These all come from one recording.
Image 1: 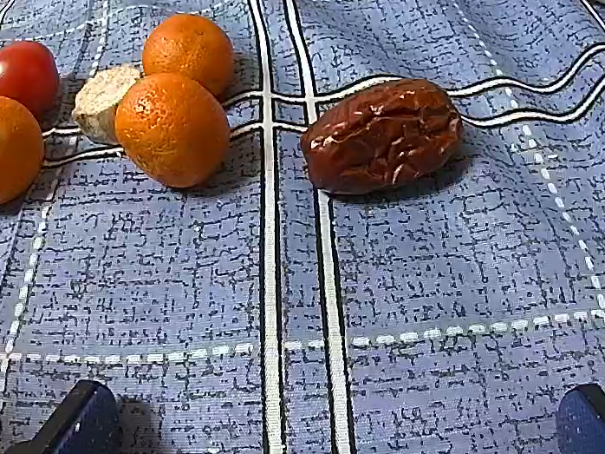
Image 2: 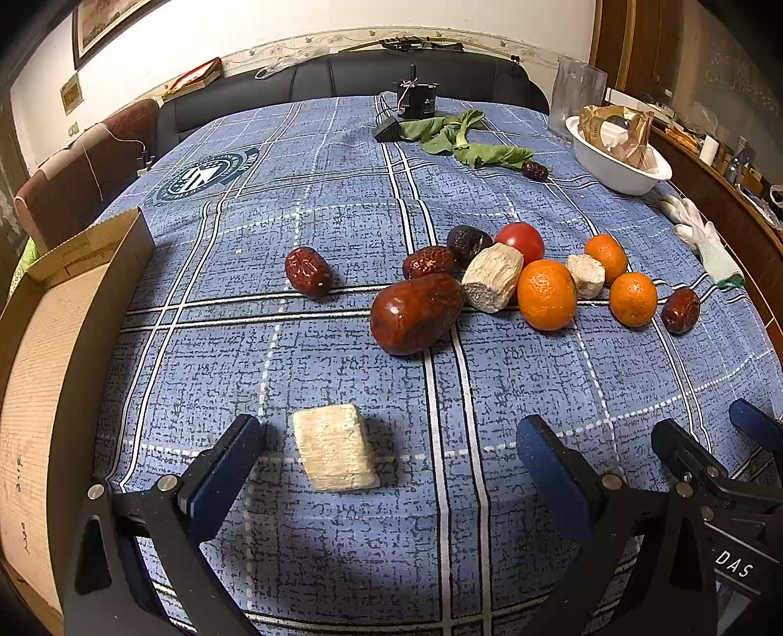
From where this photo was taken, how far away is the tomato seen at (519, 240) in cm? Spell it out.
fifteen centimetres
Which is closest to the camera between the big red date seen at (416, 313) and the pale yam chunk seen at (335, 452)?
the pale yam chunk
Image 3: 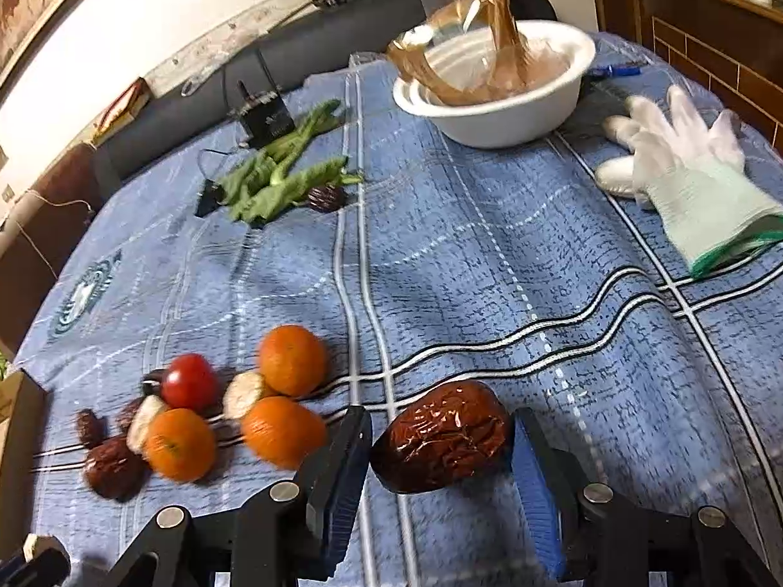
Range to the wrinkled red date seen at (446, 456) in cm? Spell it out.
eleven centimetres
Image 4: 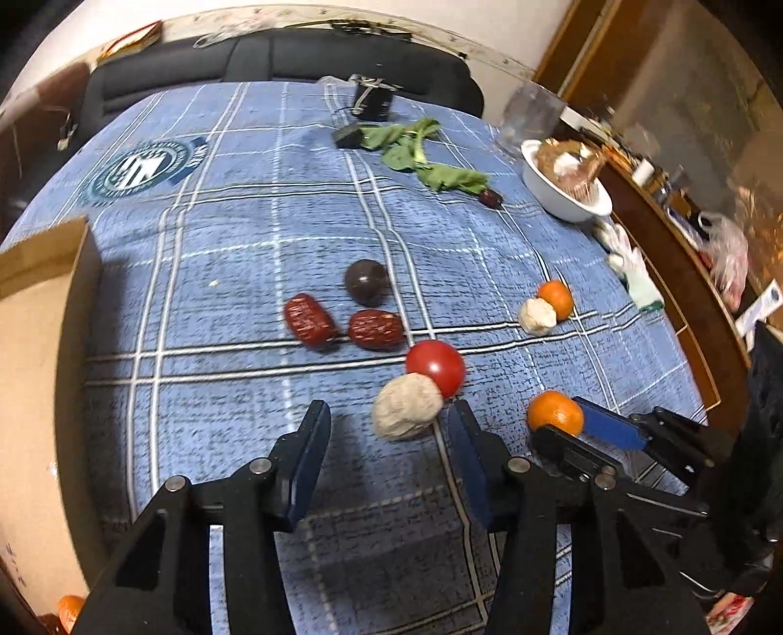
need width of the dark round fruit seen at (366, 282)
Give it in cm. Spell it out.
three centimetres
